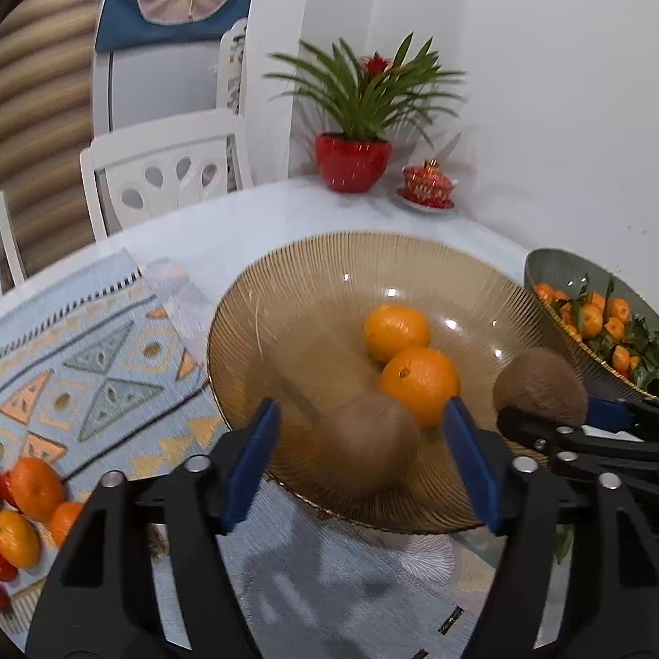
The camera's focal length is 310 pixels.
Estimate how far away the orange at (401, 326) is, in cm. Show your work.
Physical size ≈ 5.3 cm
Edges: (365, 341), (424, 317)
Apparent size = √((424 - 365)² + (341 - 317)²) = 64 px
Depth = focal length × physical size / apparent size = 310 × 5.3 / 64 = 25.7 cm
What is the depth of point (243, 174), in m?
0.607
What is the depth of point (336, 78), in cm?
44.7
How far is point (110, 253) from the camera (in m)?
0.344
